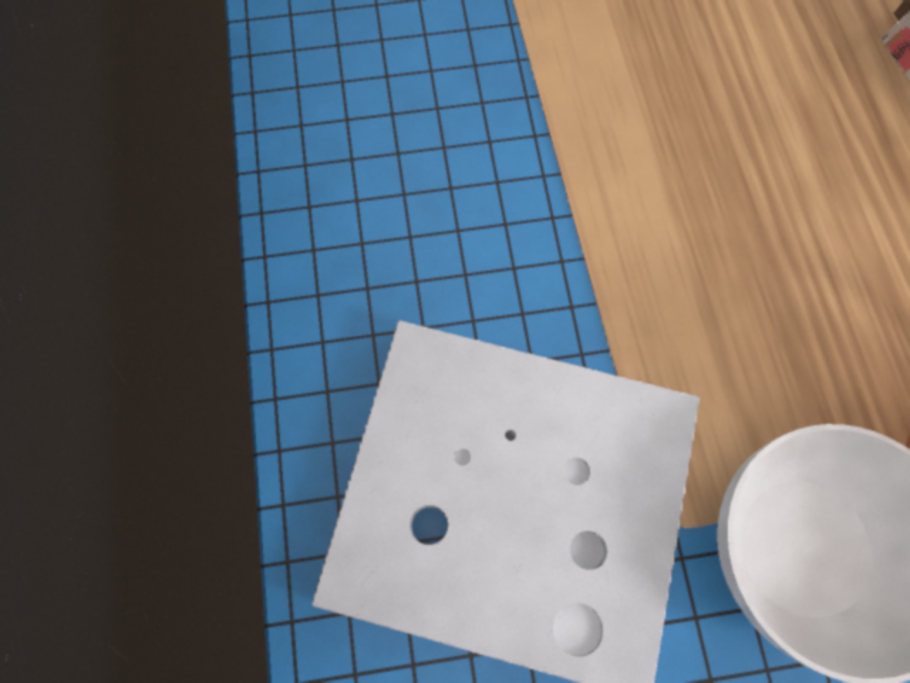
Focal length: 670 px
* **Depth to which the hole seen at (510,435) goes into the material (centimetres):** 0.9 cm
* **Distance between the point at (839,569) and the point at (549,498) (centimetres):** 13.0 cm
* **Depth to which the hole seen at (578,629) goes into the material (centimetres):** 0.4 cm
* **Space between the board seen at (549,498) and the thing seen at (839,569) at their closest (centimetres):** 1.6 cm
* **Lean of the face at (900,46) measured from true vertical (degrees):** 17 deg
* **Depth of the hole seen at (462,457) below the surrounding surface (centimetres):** 0.3 cm
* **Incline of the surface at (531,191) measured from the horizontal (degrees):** 0 deg
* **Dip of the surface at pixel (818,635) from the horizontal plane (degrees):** 45 deg
